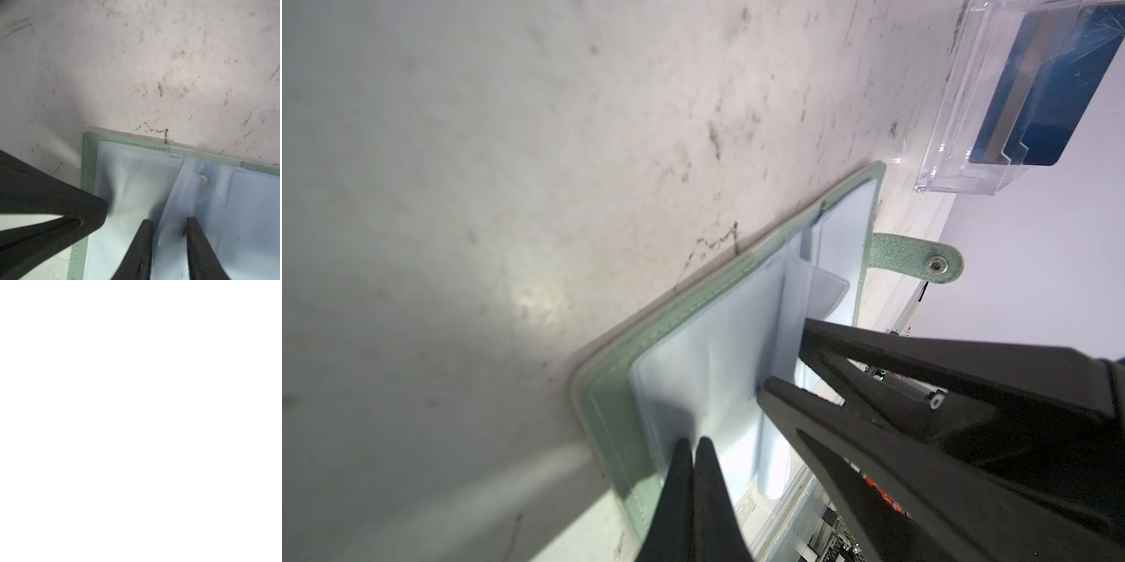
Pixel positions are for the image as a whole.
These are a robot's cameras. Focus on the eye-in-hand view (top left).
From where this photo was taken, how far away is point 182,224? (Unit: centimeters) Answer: Somewhere near 9.7 cm.
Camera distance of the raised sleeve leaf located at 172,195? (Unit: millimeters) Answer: 98 mm, roughly.
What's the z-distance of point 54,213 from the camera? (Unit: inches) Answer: It's 3.5 in away.
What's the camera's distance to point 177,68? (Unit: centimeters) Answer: The camera is 9.0 cm from point 177,68.
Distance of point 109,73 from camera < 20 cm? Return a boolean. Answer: true
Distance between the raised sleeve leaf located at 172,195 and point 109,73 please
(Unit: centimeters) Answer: Somewhere around 8.1 cm.
